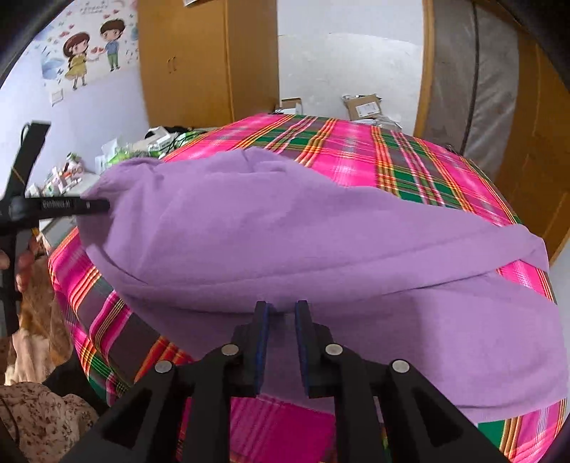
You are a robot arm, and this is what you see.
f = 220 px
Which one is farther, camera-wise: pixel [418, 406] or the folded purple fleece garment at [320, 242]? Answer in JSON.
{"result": "folded purple fleece garment at [320, 242]"}
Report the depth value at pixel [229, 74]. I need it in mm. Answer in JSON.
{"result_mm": 819}
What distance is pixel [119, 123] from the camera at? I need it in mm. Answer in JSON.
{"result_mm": 1005}
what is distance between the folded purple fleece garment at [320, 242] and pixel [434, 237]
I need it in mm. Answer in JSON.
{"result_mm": 103}
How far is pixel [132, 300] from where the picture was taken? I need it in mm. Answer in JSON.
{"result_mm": 138}
